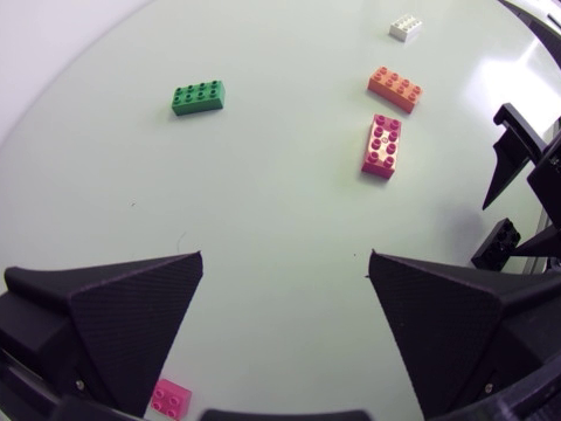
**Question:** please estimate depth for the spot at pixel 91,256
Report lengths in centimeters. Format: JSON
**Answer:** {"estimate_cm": 25.2}

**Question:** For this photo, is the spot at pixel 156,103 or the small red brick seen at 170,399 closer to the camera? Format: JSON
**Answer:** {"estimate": "small red brick seen at 170,399"}

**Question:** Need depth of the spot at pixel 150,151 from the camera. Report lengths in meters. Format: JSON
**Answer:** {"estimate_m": 0.288}

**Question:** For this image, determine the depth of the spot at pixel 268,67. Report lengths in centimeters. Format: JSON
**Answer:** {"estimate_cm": 31.6}

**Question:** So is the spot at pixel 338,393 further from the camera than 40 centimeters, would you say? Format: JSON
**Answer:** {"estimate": false}

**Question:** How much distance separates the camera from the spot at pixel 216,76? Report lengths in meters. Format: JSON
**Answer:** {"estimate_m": 0.319}

